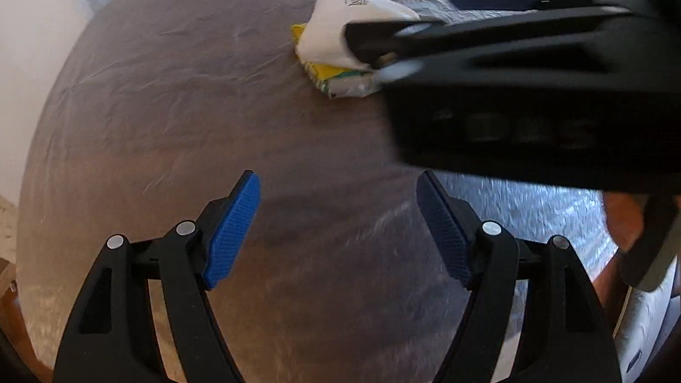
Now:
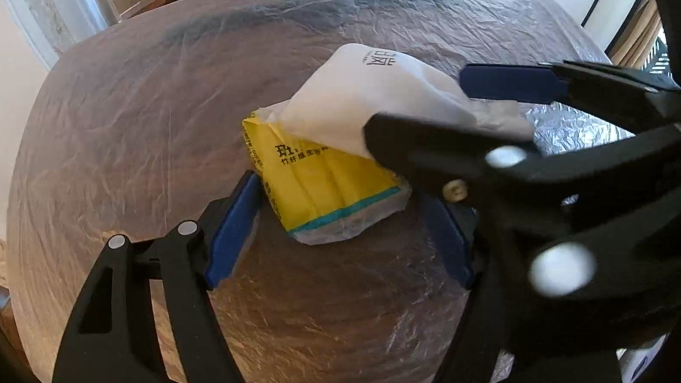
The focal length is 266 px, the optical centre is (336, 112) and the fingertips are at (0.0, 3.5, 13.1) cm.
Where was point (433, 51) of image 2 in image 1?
out of view
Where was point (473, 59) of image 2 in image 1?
[447, 4]
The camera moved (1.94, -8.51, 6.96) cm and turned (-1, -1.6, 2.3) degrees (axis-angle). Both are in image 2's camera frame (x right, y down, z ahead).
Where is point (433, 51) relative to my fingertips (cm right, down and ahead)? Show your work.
Same point in image 1: out of view, so can't triangulate
Depth by eye ≈ 17.6 cm
Right of the camera ≈ 6.9 cm
Down from the camera ≈ -4.3 cm
From the fingertips = (right, down, depth) − fingertips = (6.9, -4.3, 17.6) − (0.0, 3.5, 13.1) = (6.9, -7.8, 4.5) cm
Would closing now pinch that exact spot? no
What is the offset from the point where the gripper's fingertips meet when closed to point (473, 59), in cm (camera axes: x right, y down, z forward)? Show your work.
Same point in image 1: (447, 4)
Lens distortion: too large to triangulate
Depth by eye ≈ 17.3 cm
Right of the camera ≈ 10.0 cm
Down from the camera ≈ -3.8 cm
From the fingertips = (right, down, depth) − fingertips = (10.0, -3.8, 17.3) − (0.0, 3.5, 13.1) = (10.0, -7.3, 4.2) cm
Would closing now pinch that exact spot? no
